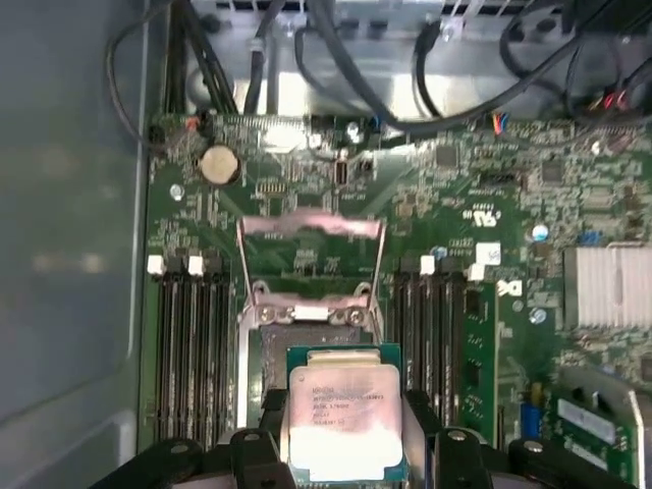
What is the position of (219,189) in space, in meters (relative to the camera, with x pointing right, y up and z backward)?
(-0.056, 0.032, -0.219)

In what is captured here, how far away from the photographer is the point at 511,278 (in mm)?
216

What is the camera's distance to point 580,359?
21.3 cm

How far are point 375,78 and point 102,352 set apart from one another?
205 mm

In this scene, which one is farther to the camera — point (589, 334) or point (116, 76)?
point (589, 334)

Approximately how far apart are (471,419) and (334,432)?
0.080 meters

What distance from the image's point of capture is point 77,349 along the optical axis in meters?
0.164

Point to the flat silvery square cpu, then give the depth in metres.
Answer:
(345, 409), 0.155 metres

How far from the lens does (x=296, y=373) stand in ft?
0.513

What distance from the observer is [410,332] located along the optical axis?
21.2cm

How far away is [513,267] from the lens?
0.709 ft

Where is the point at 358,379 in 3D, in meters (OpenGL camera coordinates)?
(0.013, -0.050, -0.156)

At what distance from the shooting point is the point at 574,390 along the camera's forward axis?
0.179 meters

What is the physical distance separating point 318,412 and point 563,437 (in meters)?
0.114

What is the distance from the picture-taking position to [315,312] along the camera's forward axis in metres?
0.211

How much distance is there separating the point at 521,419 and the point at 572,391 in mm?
40

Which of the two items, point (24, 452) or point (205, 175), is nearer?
point (24, 452)

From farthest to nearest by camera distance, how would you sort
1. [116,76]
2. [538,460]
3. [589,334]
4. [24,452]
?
[589,334]
[116,76]
[24,452]
[538,460]
